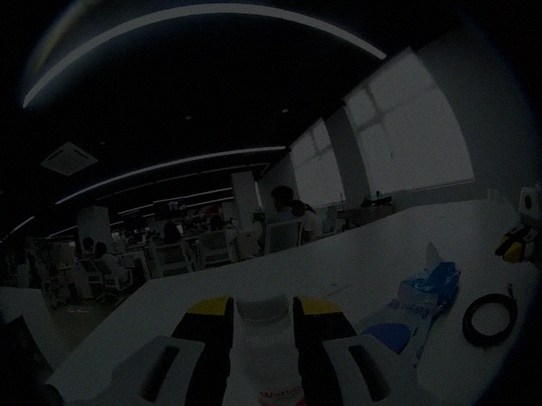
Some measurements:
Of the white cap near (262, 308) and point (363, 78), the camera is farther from point (363, 78).
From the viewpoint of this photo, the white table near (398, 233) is 0.70 metres away.
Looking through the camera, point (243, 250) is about 3.19 metres away.
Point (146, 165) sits 3.83 metres from the camera.
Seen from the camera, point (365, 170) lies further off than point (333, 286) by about 2.16 metres.
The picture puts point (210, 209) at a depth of 5.27 metres.
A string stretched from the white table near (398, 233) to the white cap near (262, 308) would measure 0.89 metres.
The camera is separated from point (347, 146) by 2.89 metres.
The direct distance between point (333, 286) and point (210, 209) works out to 5.22 metres.
